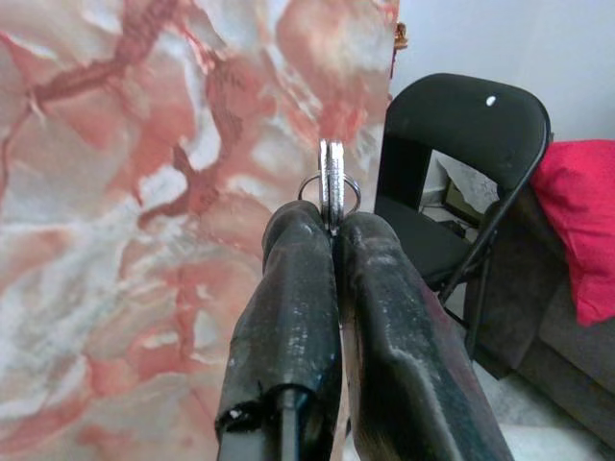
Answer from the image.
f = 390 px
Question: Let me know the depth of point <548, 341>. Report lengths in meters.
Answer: About 0.807 meters.

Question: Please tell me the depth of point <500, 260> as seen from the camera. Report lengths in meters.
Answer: About 0.848 meters.

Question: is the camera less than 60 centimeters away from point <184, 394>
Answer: Yes.

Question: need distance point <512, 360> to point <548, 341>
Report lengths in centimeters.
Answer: About 10.4 centimeters.

